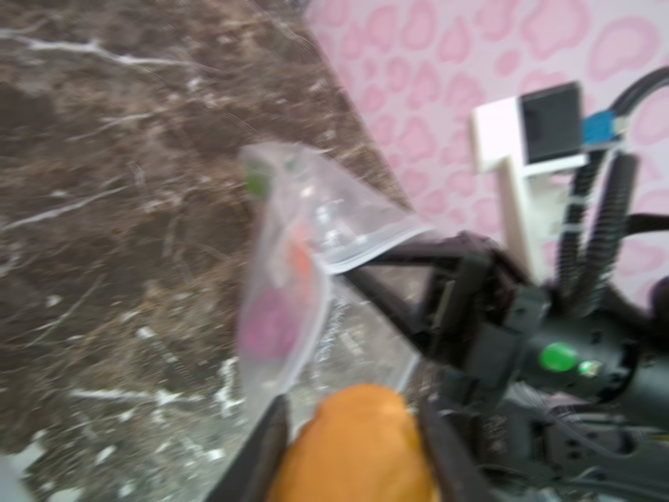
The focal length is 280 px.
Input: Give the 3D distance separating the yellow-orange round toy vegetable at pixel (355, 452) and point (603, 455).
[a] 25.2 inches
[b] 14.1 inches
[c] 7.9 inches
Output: b
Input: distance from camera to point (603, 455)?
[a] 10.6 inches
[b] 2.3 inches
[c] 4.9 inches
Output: a
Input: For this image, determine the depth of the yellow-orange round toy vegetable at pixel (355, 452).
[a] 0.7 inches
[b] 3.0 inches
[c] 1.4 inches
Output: b
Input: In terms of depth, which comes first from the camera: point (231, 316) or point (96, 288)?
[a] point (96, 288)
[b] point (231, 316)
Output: a
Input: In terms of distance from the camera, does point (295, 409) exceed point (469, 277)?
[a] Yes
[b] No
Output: a
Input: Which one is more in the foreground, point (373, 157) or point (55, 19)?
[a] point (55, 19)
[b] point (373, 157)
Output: a
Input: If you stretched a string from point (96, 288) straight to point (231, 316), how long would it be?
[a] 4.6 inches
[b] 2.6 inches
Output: a
